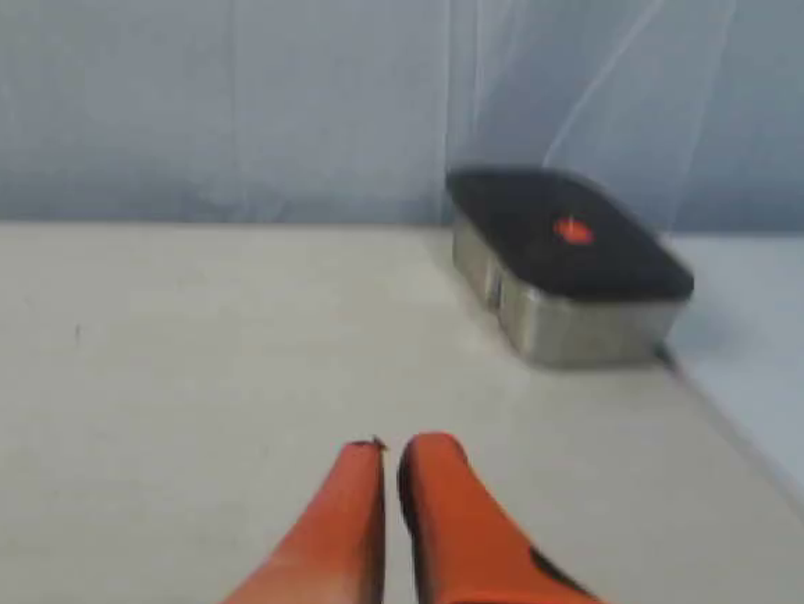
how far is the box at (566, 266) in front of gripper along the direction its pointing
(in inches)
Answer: 14.8 inches
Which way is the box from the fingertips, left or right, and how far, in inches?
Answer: 5.0 inches right
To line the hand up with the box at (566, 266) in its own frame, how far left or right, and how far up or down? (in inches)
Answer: 5.0 inches right, 2.9 inches down
